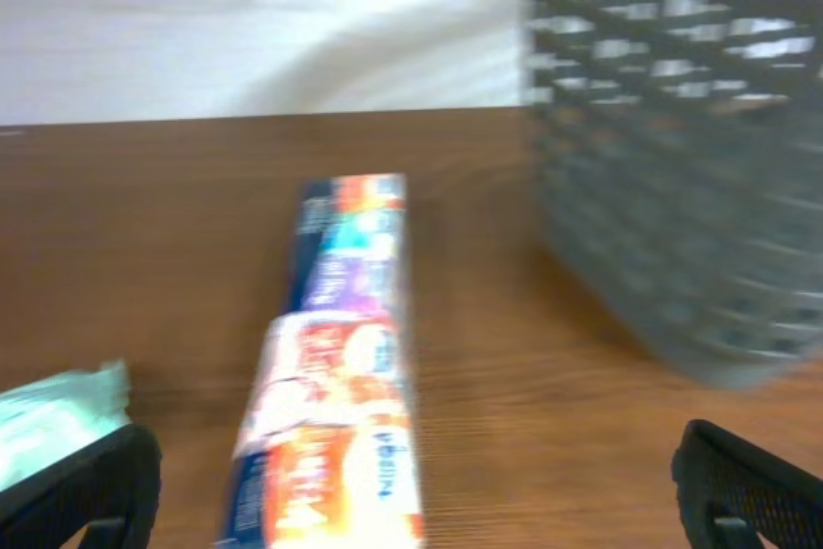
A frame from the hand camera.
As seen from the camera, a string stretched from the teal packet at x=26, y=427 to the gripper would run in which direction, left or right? right
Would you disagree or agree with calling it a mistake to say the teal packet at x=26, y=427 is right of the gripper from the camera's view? agree
